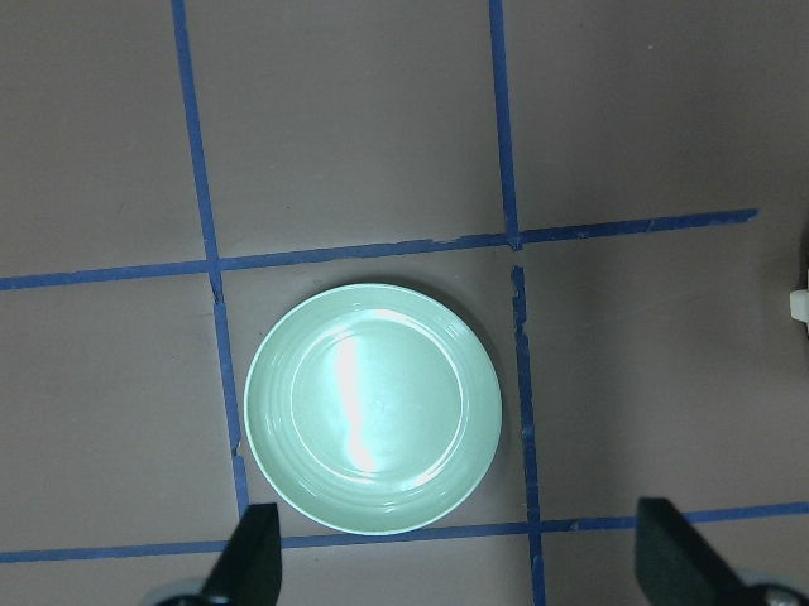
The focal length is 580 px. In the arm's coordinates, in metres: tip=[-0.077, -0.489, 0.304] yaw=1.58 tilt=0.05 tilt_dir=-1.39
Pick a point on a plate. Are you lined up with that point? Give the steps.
Plate: at (372, 412)
Going straight down, the gripper lands at: (443, 332)
Offset right in the picture: about -0.060 m
Offset up in the picture: about -0.067 m
Picture right, in the arm's axes = (cos(yaw), sin(yaw)) = (cos(1.58), sin(1.58)) = (-0.009, 1.000)
Picture up, in the arm's axes = (-sin(yaw), cos(yaw)) = (-1.000, -0.009)
Move = offset right * picture right + offset up * picture up = -0.060 * (-0.009, 1.000) + (-0.067) * (-1.000, -0.009) = (0.068, -0.059) m
New position = tip + move = (-0.077, -0.489) + (0.068, -0.059) = (-0.009, -0.548) m
Length of the move = sqrt(0.068^2 + (-0.059)^2) = 0.090 m
Lined up (within 0.02 m)? 0.090 >= 0.02, so no
